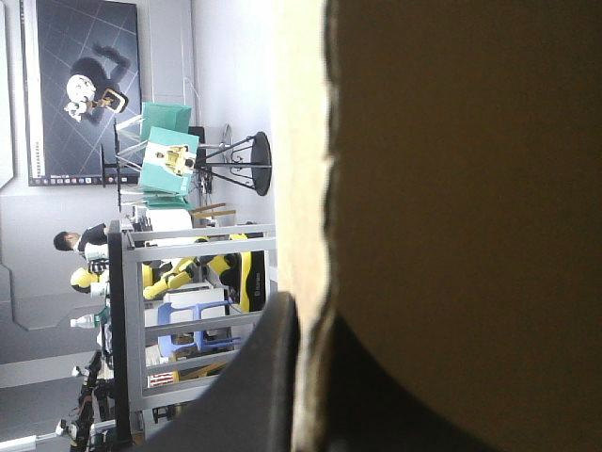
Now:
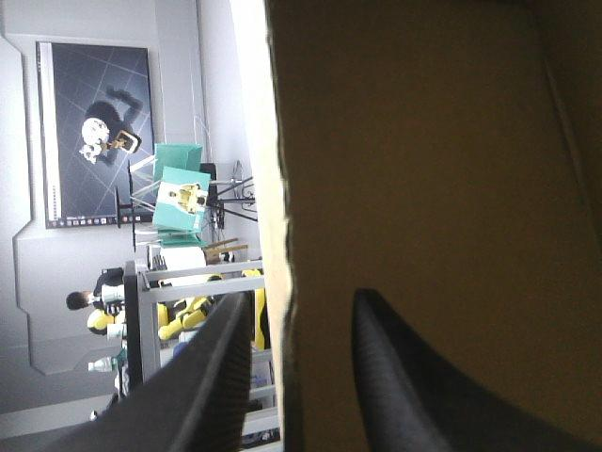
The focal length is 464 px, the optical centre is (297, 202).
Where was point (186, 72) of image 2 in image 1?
[177, 30]
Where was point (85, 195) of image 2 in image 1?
[69, 153]
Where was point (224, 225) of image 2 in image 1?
[212, 189]
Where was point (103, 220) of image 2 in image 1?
[88, 180]
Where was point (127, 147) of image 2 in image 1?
[113, 106]
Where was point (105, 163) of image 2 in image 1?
[91, 122]
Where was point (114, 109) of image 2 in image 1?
[100, 66]
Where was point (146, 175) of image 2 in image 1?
[132, 135]
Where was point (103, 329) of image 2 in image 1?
[87, 287]
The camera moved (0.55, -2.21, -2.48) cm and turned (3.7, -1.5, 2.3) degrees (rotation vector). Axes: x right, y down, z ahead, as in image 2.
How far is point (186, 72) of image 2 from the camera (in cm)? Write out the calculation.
In image 1: (177, 30)
Lens distortion: small
Corrected for the turn = (177, 30) rotated by (-3.7, 1.5, -2.3) degrees = (186, 69)
Parallax in y = 69 − 72 = -3 px, too small to triangulate
Estimated depth ≈ 501.7 cm
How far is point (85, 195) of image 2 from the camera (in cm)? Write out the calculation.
In image 1: (69, 153)
Lens distortion: small
Corrected for the turn = (69, 153) rotated by (-3.7, 1.5, -2.3) degrees = (84, 192)
Parallax in y = 192 − 195 = -3 px, too small to triangulate
Estimated depth ≈ 470.1 cm
